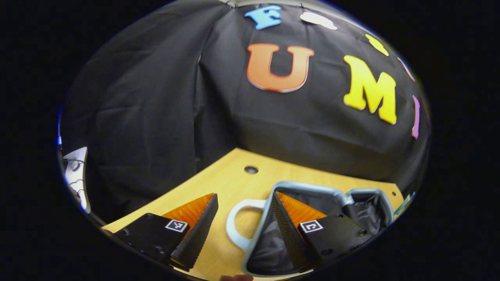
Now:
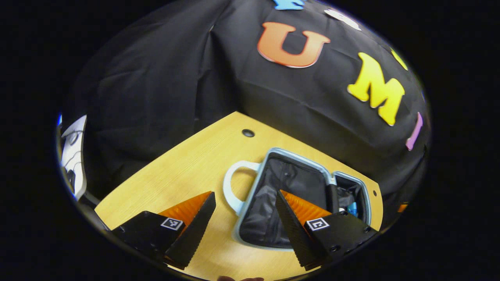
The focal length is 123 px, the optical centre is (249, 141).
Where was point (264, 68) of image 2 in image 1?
[257, 98]
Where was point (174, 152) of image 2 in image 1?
[173, 194]
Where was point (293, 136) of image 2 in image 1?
[299, 164]
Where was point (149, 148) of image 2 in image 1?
[152, 187]
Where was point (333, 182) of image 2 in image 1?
[350, 201]
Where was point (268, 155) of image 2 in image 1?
[274, 190]
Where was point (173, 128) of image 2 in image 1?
[175, 167]
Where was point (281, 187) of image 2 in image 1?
hidden
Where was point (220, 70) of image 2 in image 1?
[214, 106]
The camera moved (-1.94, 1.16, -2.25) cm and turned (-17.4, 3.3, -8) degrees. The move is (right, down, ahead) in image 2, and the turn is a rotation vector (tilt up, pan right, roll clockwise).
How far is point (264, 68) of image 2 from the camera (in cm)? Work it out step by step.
Match in image 1: (257, 98)
Lens distortion: too large to triangulate
Depth ~ 41.9 cm
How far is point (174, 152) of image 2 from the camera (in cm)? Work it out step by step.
Match in image 1: (173, 194)
Lens distortion: too large to triangulate
Depth ~ 27.2 cm
